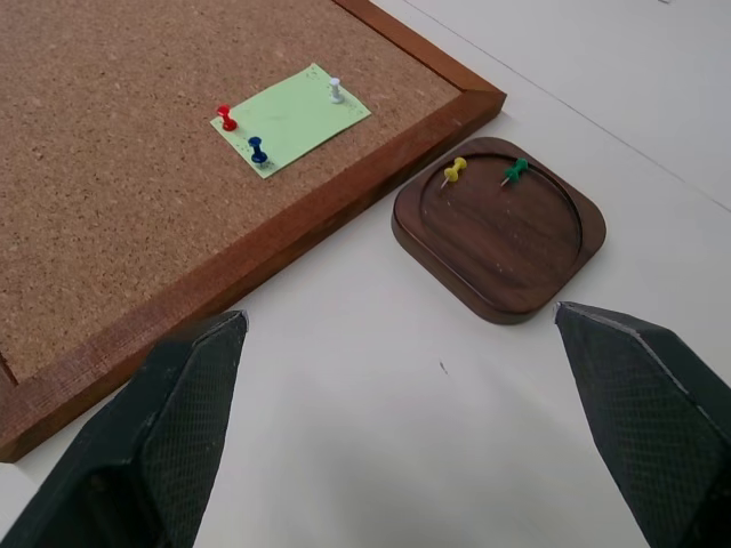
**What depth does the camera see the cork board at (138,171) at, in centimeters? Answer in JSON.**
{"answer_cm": 21.9}

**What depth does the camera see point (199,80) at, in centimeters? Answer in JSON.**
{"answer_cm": 25.3}

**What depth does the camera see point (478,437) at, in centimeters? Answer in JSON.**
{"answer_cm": 18.0}

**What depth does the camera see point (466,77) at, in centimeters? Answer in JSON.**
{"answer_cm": 26.9}

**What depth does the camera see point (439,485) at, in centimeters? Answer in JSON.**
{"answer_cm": 17.0}

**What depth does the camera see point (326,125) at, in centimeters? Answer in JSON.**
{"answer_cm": 24.3}

